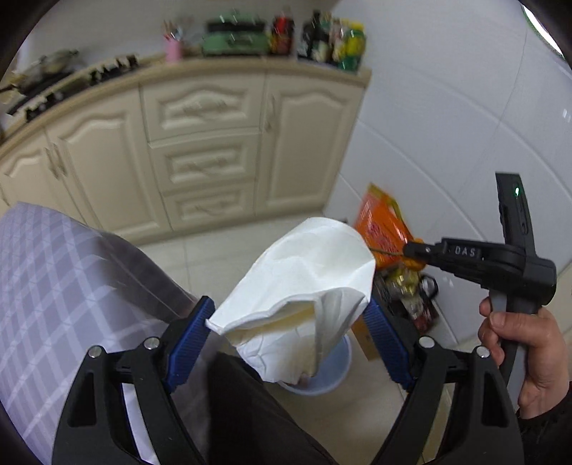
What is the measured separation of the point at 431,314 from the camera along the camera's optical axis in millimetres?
629

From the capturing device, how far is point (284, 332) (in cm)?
9.7

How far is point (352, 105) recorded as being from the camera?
746 mm

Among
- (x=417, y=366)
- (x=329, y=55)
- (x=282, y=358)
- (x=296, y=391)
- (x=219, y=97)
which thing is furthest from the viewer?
(x=329, y=55)

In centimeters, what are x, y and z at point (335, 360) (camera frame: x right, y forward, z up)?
(15.0, 60.8, -37.9)

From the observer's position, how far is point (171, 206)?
0.825 metres

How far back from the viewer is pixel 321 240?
11.8 centimetres

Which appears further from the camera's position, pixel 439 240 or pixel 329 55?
pixel 329 55

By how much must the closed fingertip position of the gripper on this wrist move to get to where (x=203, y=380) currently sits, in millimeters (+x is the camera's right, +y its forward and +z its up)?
(-75, 27, -92)

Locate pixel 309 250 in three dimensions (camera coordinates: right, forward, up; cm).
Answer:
(1.1, 11.5, -0.6)

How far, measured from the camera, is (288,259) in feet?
0.371

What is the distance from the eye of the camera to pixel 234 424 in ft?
0.615

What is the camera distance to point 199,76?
483 millimetres

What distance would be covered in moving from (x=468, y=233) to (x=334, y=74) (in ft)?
2.273

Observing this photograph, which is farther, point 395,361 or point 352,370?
point 352,370

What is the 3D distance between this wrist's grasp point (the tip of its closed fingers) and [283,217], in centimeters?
104.7

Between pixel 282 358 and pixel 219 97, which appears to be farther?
pixel 219 97

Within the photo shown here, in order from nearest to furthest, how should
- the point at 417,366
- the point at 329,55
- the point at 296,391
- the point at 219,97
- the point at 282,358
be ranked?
the point at 417,366 < the point at 282,358 < the point at 296,391 < the point at 219,97 < the point at 329,55

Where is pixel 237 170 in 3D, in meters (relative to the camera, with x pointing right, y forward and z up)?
(-0.198, 0.825, 0.270)

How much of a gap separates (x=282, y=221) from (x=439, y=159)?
83.1 cm

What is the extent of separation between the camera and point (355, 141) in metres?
0.852

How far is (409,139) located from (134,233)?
1.180 meters

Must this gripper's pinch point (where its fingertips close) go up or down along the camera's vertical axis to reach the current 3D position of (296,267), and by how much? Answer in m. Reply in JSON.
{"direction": "up", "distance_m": 0.021}

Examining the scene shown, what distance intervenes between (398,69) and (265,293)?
838mm

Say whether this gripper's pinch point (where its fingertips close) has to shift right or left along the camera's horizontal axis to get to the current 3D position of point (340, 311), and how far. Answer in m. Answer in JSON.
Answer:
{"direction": "right", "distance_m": 0.025}

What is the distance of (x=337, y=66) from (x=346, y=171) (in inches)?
19.37

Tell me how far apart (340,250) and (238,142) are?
737mm
